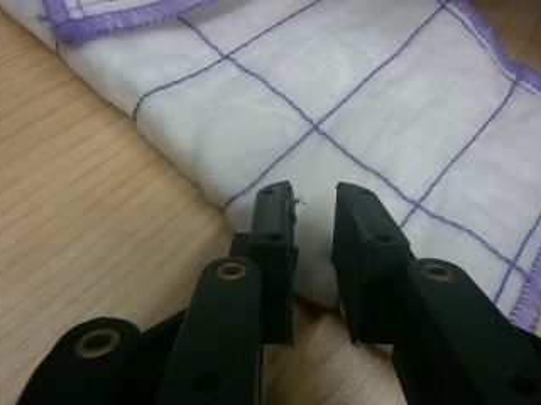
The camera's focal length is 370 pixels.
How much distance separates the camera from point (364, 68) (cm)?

About 15.5 cm

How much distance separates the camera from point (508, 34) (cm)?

About 17.7 cm

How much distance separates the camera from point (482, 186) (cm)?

About 13.0 cm

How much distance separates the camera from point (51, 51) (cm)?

About 14.4 cm

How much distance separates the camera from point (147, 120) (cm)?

About 12.4 cm

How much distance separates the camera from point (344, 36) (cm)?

About 16.3 cm

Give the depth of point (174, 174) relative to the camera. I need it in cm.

About 12.4 cm

